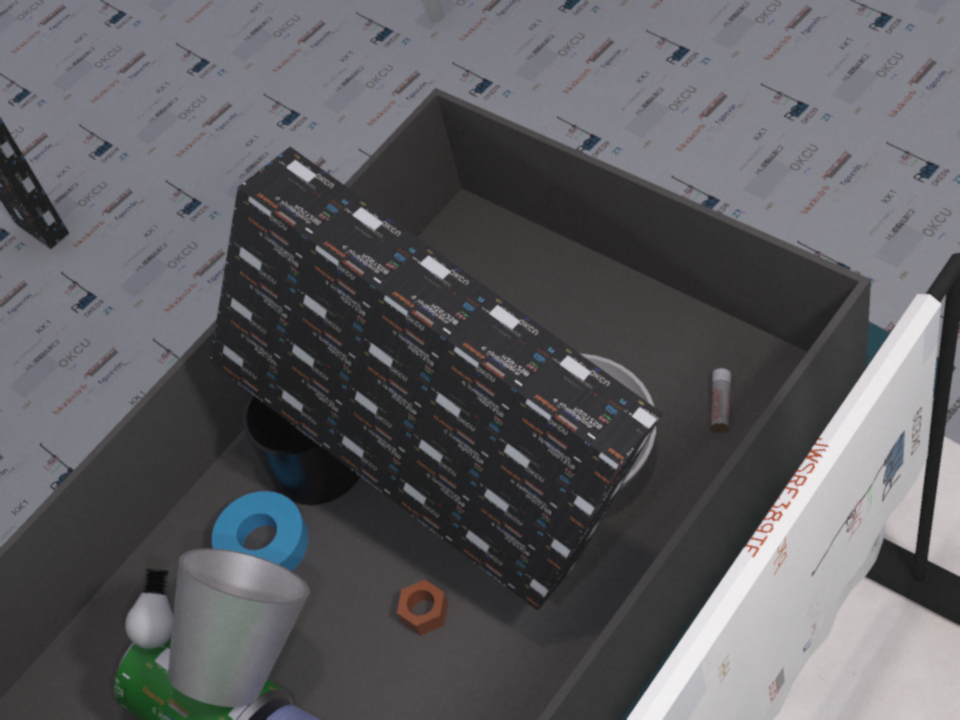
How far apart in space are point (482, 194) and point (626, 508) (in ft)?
1.11

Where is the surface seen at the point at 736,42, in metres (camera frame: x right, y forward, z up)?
(0.423, 2.592, 0.523)

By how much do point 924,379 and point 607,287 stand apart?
495 mm

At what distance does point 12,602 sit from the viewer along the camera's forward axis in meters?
1.13

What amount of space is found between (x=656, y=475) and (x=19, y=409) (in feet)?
4.84

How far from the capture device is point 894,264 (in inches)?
89.89

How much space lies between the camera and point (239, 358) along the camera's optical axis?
110.1 centimetres

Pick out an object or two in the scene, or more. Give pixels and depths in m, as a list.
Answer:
- battery (720, 400): 1.198 m

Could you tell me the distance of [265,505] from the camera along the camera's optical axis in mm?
1207

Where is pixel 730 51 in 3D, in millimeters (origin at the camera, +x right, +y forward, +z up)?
(411, 2583, 507)

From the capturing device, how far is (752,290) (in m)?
1.21

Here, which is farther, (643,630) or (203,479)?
(203,479)

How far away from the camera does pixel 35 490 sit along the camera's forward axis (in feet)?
7.58

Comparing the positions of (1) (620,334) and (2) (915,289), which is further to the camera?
(2) (915,289)

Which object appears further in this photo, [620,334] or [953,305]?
[620,334]

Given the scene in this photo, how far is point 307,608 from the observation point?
46.12 inches

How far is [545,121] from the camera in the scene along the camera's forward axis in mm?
2562

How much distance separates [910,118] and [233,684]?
1.74m
